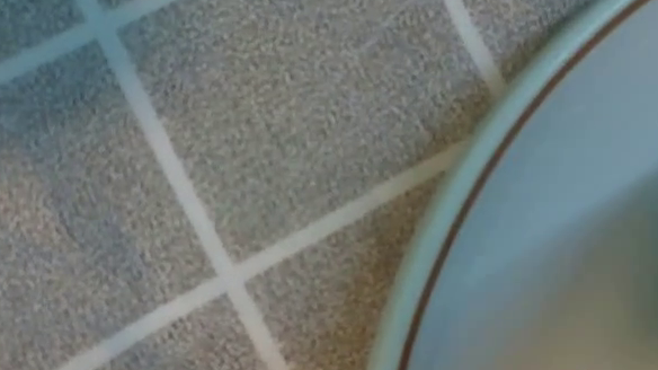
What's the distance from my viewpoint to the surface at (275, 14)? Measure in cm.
13.7 centimetres
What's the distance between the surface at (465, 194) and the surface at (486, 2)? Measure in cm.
3.0 centimetres
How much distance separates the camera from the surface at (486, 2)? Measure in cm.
14.7 centimetres
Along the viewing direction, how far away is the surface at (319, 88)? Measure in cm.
14.0 centimetres
